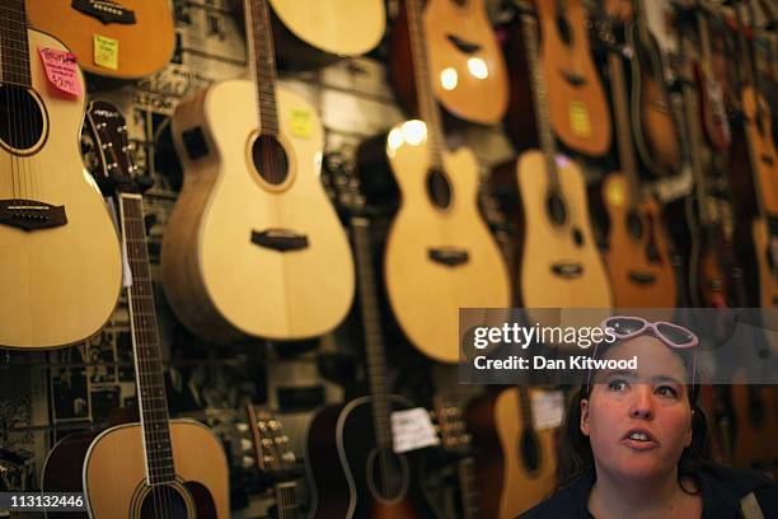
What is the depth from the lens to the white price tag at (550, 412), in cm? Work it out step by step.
Opposite edges: (547, 391), (547, 429)
True span across the line of sight ≈ 9.0 cm
Span in the image = 429 - 391 = 38 px
Focal length ≈ 1010 px
Distance from the camera = focal length × true span / span in the image = 1010 × 9.0 / 38 = 239.2 cm
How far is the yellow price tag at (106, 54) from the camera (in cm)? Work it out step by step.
Opposite edges: (106, 36), (106, 68)
True span across the line of sight ≈ 6.4 cm
Span in the image = 68 - 36 = 32 px
Distance from the camera = focal length × true span / span in the image = 1010 × 6.4 / 32 = 202.0 cm
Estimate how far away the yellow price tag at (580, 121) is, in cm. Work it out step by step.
Opposite edges: (577, 102), (582, 137)
True span across the line of sight ≈ 11.3 cm
Span in the image = √((582 - 577)² + (137 - 102)²) = 35 px
Distance from the camera = focal length × true span / span in the image = 1010 × 11.3 / 35 = 326.1 cm
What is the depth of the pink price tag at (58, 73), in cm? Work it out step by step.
Opposite edges: (54, 48), (70, 98)
True span across the line of sight ≈ 9.4 cm
Span in the image = √((70 - 54)² + (98 - 48)²) = 52 px
Distance from the camera = focal length × true span / span in the image = 1010 × 9.4 / 52 = 182.6 cm
